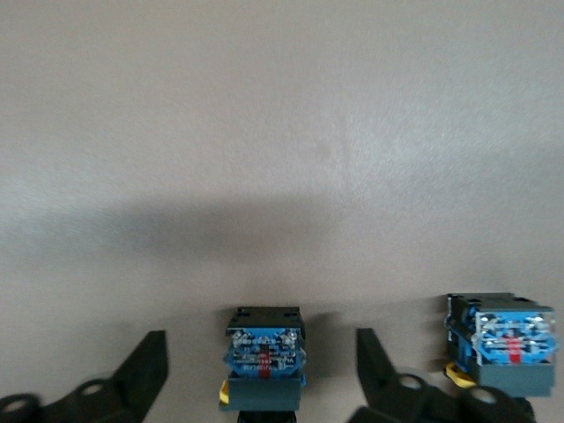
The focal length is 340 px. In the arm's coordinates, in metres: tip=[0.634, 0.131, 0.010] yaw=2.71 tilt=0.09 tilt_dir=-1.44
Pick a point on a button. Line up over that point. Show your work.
Button: pixel (265, 357)
Going straight down, the gripper lands at: (261, 337)
Error right in the image ≈ 0.003 m
Error up in the image ≈ -0.003 m
Image right, in the arm's axes = (cos(yaw), sin(yaw)) = (cos(2.71), sin(2.71)) = (-0.908, 0.418)
Image up, in the arm's axes = (-sin(yaw), cos(yaw)) = (-0.418, -0.908)
Move = error right × image right + error up × image up = 0.003 × (-0.908, 0.418) + (-0.003) × (-0.418, -0.908) = (-0.001, 0.004) m
Target = tip + move = (0.634, 0.131) + (-0.001, 0.004) = (0.633, 0.135) m
Distance to move = √((-0.001)² + 0.004²) = 0.004 m
Lined up already (within 0.02 m)? 0.004 < 0.02, so yes
